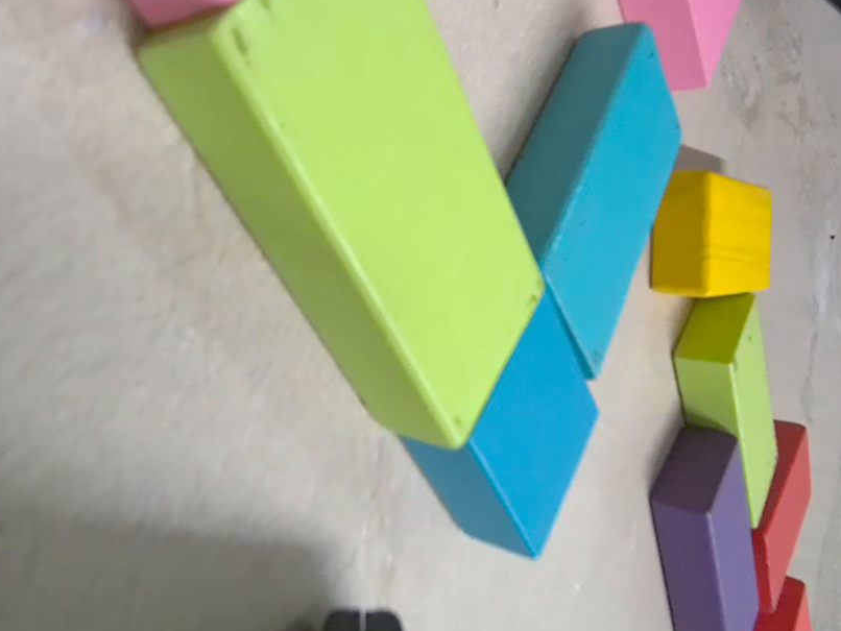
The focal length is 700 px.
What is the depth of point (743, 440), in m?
0.187
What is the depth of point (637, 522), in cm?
17.2
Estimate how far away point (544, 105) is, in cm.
13.0
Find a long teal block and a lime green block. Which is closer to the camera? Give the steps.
Long teal block: at (586, 185), depth ≈ 11.5 cm
Lime green block: at (309, 85), depth ≈ 6.9 cm
Comparison: 6.9 < 11.5
Closer: lime green block
